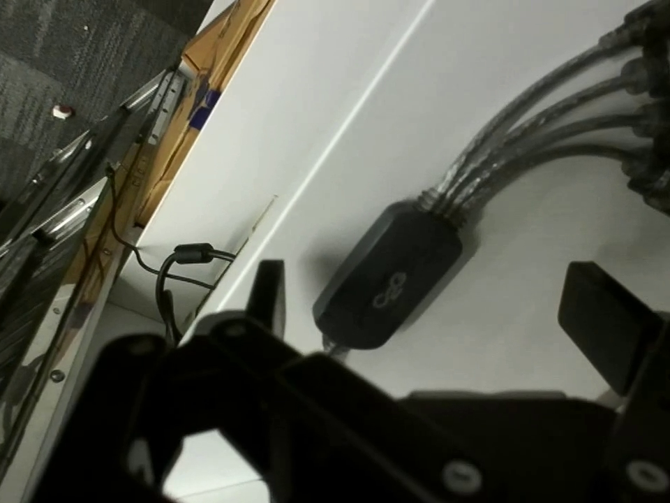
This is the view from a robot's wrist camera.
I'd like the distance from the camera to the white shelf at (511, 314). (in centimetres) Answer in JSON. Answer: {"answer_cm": 19.0}
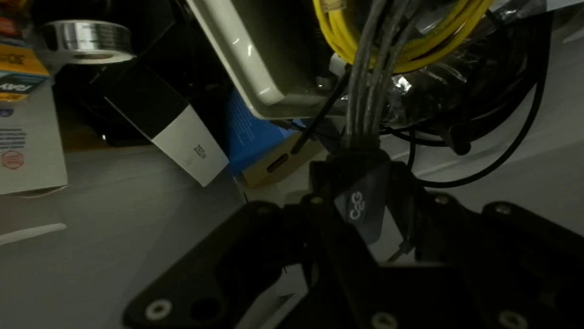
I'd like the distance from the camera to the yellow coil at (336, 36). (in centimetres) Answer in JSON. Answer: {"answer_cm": 18.5}
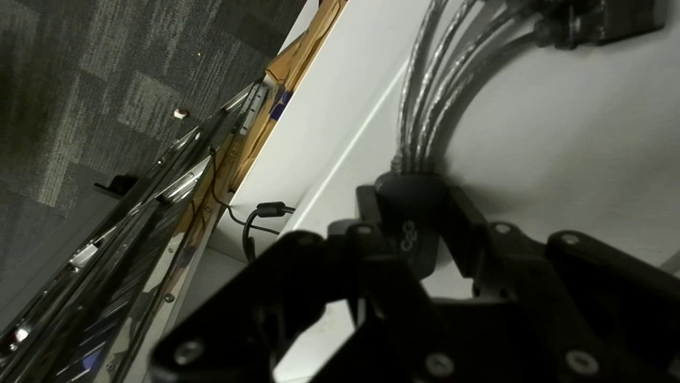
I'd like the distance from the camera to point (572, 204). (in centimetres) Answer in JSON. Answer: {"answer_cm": 17.3}
